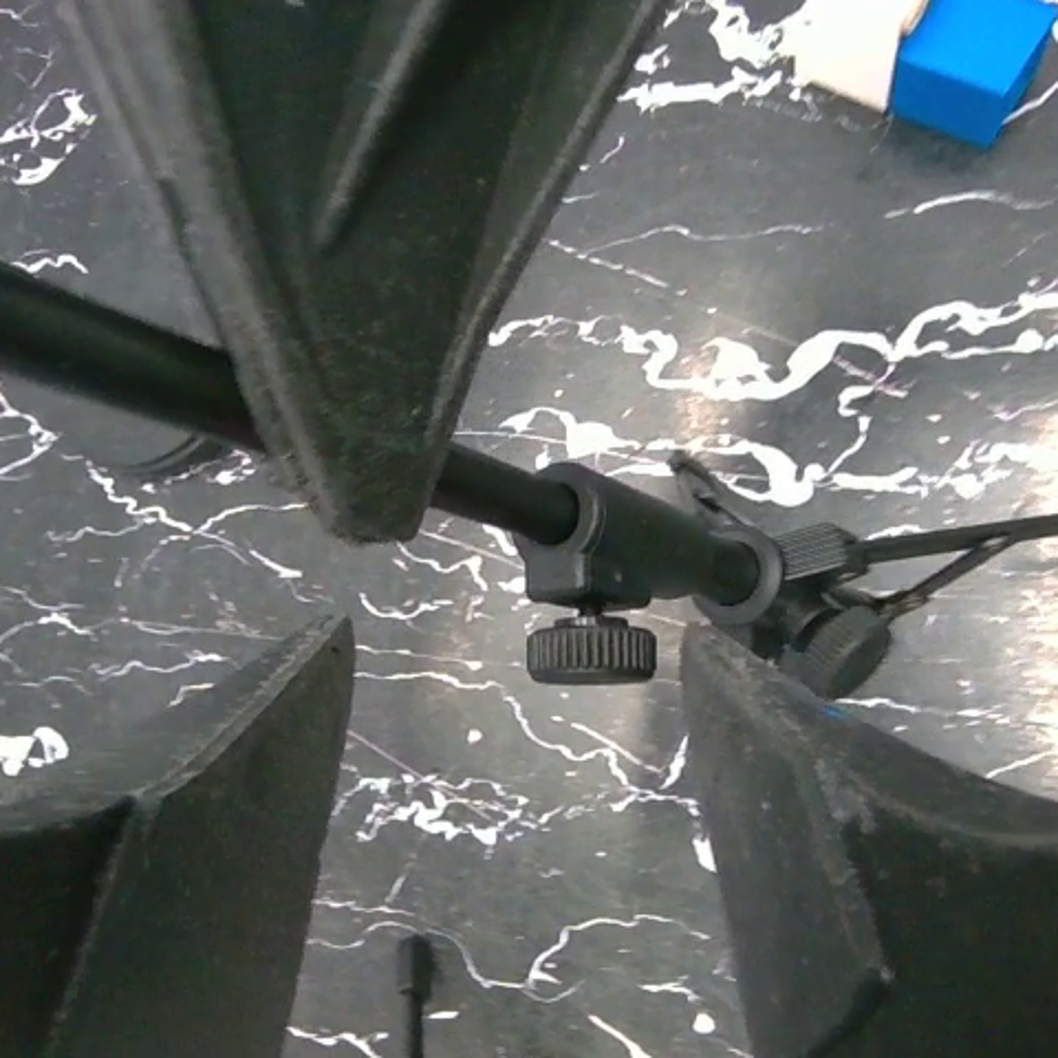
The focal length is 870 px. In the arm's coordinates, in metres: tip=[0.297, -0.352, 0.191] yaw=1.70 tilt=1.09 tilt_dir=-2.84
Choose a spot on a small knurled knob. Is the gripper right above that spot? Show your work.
Small knurled knob: at (578, 651)
Going straight down, the gripper lands at: (516, 641)
Offset right in the image ≈ 0.012 m
Offset up in the image ≈ -0.003 m
Image right, in the arm's axes = (cos(yaw), sin(yaw)) = (cos(1.70), sin(1.70)) = (-0.129, 0.992)
Image up, in the arm's axes = (-sin(yaw), cos(yaw)) = (-0.992, -0.129)
Move = offset right × image right + offset up × image up = 0.012 × (-0.129, 0.992) + (-0.003) × (-0.992, -0.129) = (0.001, 0.012) m
New position = tip + move = (0.297, -0.352) + (0.001, 0.012) = (0.298, -0.340) m
Distance to move = √(0.001² + 0.012²) = 0.012 m
Lined up (within 0.02 m)? 0.012 < 0.02, so yes
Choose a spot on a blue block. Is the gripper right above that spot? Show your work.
Blue block: at (966, 67)
Going straight down, the gripper lands at: (516, 641)
Offset right in the image ≈ 0.108 m
Offset up in the image ≈ 0.197 m
Image right, in the arm's axes = (cos(yaw), sin(yaw)) = (cos(1.70), sin(1.70)) = (-0.129, 0.992)
Image up, in the arm's axes = (-sin(yaw), cos(yaw)) = (-0.992, -0.129)
Move = offset right × image right + offset up × image up = 0.108 × (-0.129, 0.992) + 0.197 × (-0.992, -0.129) = (-0.209, 0.082) m
New position = tip + move = (0.297, -0.352) + (-0.209, 0.082) = (0.088, -0.270) m
Distance to move = √((-0.209)² + 0.082²) = 0.225 m
Lined up (within 0.02 m)? 0.225 ≥ 0.02, so no
